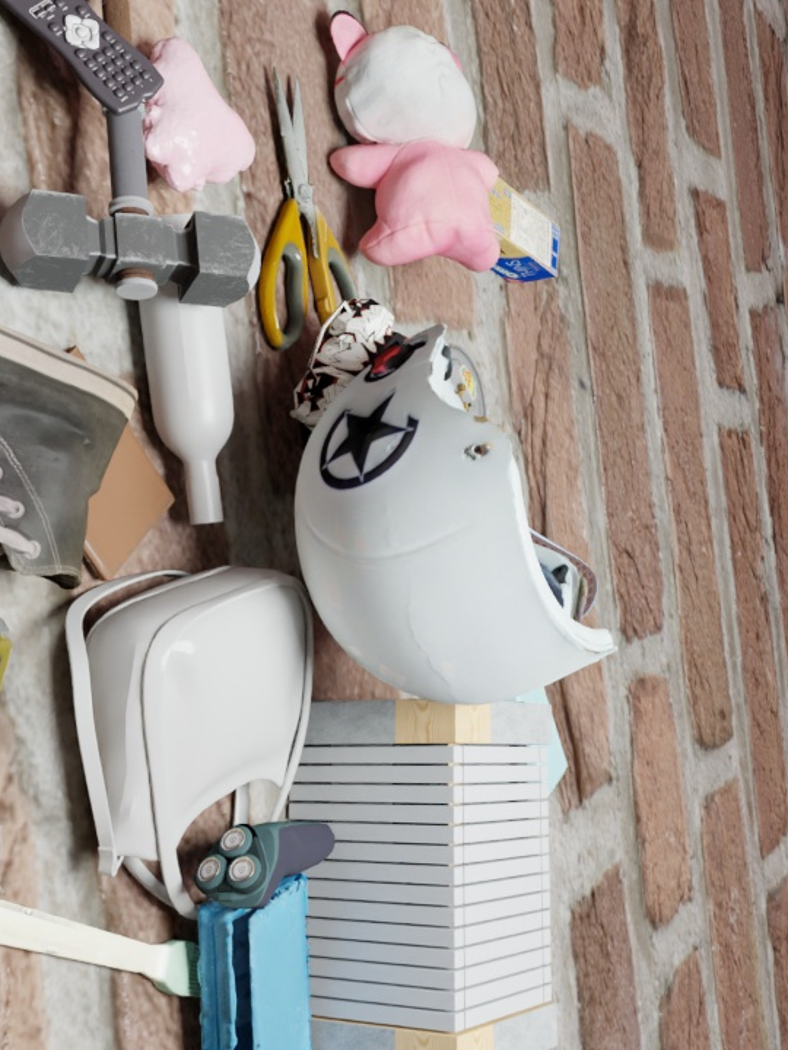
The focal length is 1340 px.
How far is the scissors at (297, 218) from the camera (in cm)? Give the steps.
Opposite edges: (288, 77), (288, 348)
Actual span across the view ≈ 20.9 cm
Apparent span = 348 - 77 = 271 px
Depth = focal length * actual span / apparent span = 1340 * 20.9 / 271 = 103.3 cm
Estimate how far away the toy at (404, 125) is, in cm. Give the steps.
Opposite edges: (410, 26), (410, 264)
Actual span across the view ≈ 19.3 cm
Apparent span = 264 - 26 = 238 px
Depth = focal length * actual span / apparent span = 1340 * 19.3 / 238 = 108.7 cm
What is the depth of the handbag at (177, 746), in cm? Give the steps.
Opposite edges: (188, 575), (188, 918)
Actual span across the view ≈ 21.5 cm
Apparent span = 918 - 575 = 343 px
Depth = focal length * actual span / apparent span = 1340 * 21.5 / 343 = 84.0 cm
